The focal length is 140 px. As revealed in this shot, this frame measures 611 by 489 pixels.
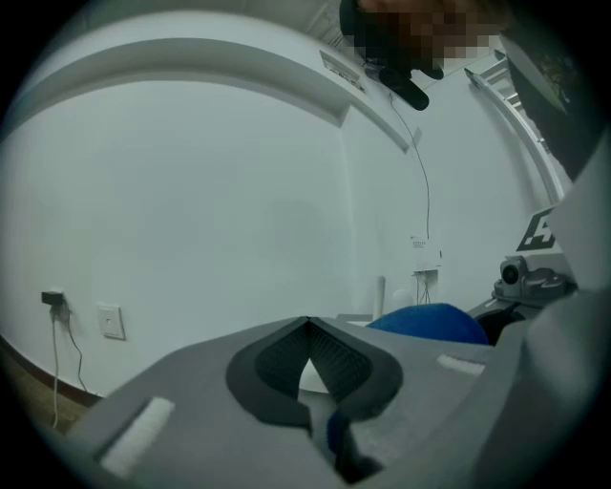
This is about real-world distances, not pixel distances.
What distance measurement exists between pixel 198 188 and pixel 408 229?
95.0 centimetres

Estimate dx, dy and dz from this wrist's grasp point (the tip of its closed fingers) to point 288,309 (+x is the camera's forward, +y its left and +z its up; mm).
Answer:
(333, 67, -161)

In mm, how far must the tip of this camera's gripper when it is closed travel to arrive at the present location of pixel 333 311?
478

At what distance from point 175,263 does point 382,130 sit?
1.327 m

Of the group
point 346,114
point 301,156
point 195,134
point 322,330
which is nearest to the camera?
point 322,330

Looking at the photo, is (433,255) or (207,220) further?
(433,255)

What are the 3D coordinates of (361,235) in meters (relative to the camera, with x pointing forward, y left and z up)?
(0.589, -0.232, 0.037)

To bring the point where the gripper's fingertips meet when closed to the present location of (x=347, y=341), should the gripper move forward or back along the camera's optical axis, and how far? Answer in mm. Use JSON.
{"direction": "back", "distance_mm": 39}

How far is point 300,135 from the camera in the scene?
0.559 meters

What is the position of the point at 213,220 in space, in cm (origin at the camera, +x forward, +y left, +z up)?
(35.9, 26.1, 6.7)

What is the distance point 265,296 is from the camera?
41.1cm

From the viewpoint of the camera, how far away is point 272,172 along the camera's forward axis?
471mm

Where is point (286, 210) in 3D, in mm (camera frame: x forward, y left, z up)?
(483, 68, 115)

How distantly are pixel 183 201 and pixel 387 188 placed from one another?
2.703 ft

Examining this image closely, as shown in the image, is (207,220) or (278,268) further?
(278,268)

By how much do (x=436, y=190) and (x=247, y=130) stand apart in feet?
4.056

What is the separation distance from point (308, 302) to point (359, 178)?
1.879 ft

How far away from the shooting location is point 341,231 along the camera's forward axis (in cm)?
59.5

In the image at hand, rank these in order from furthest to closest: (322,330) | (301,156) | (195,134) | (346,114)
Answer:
(346,114)
(301,156)
(195,134)
(322,330)

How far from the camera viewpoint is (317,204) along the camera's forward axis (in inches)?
21.70

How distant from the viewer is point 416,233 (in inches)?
29.97

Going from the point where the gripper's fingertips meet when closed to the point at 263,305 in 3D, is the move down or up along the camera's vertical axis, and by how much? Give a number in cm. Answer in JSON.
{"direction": "down", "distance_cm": 13.0}

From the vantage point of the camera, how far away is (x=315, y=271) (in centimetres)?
51.1

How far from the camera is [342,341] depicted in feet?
0.234

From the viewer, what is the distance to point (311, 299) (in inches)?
19.26

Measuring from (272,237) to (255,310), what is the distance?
23.0 centimetres
